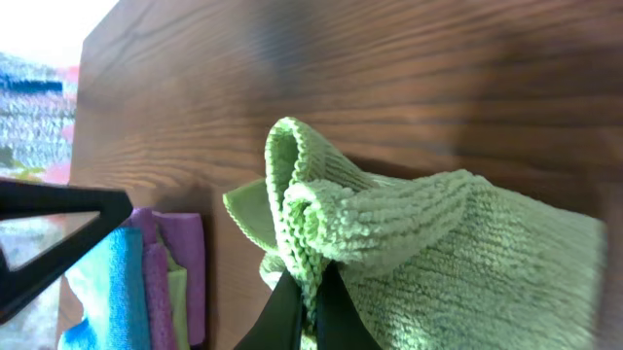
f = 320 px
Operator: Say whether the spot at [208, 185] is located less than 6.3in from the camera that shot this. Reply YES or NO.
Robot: NO
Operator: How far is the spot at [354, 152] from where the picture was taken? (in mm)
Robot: 212mm
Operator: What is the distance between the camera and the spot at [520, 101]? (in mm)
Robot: 151mm
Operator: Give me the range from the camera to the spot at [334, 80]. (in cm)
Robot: 22.7cm
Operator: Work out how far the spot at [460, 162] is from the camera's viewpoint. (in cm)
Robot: 16.7cm
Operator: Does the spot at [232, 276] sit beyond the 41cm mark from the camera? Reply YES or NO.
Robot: NO
